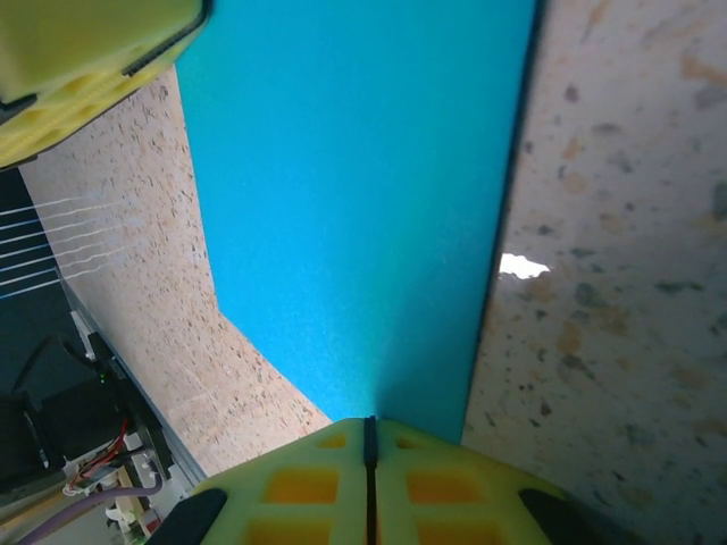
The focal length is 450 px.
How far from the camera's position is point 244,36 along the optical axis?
0.269 feet

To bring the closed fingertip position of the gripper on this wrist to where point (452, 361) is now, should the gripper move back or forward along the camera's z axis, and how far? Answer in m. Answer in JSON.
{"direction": "back", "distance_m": 0.023}

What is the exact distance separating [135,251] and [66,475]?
31.7cm

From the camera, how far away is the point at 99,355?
1.529ft

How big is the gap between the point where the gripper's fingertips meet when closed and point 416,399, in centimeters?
1.9

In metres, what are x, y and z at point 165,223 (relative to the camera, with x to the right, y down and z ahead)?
(-0.072, -0.020, 0.160)

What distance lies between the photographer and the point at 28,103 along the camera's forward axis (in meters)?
0.073

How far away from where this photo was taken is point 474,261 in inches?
2.36

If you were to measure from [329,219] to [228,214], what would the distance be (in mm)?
44

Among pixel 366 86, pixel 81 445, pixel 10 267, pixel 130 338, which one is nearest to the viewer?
pixel 366 86

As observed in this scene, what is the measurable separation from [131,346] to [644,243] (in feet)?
1.179

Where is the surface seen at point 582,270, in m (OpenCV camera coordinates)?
(0.024, -0.001, 0.049)

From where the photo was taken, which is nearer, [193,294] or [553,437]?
[553,437]

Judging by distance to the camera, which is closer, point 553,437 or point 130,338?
point 553,437

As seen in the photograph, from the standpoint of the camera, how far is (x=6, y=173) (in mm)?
542

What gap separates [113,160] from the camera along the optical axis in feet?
0.613

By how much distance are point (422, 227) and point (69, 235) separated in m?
0.420

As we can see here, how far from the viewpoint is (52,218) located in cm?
44.2

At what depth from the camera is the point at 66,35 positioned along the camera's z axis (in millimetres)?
70

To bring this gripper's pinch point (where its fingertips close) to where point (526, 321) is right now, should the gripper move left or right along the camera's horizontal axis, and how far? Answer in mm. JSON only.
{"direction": "right", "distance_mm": 19}

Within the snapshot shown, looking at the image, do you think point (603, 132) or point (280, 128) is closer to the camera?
point (603, 132)

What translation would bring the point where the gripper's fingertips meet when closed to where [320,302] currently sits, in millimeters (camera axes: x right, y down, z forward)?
(-11, -29, 2)

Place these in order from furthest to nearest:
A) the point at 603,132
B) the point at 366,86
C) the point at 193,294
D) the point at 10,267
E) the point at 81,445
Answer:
1. the point at 10,267
2. the point at 81,445
3. the point at 193,294
4. the point at 366,86
5. the point at 603,132

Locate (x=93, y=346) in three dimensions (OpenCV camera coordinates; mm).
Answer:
(-291, 75, 473)

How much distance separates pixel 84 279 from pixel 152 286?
0.260 m

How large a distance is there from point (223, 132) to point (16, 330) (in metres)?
0.706

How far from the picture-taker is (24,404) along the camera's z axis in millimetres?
381
